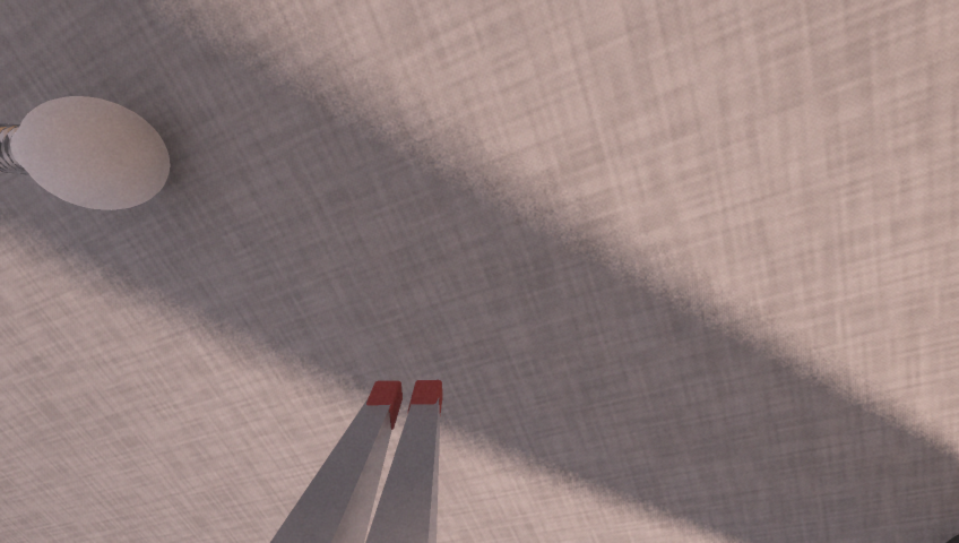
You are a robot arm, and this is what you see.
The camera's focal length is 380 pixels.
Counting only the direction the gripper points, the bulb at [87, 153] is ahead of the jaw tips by two centimetres.
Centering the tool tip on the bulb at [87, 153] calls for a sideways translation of ten centimetres left.
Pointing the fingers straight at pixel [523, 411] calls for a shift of four centimetres right and four centimetres down.
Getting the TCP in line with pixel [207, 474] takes thirteen centimetres left and ten centimetres down.
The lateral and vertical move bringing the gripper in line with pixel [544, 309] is five centimetres right and one centimetre up.
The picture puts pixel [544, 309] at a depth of fifteen centimetres.
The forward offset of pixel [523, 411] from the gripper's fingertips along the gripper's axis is four centimetres.
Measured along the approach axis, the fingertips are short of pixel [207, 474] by six centimetres.
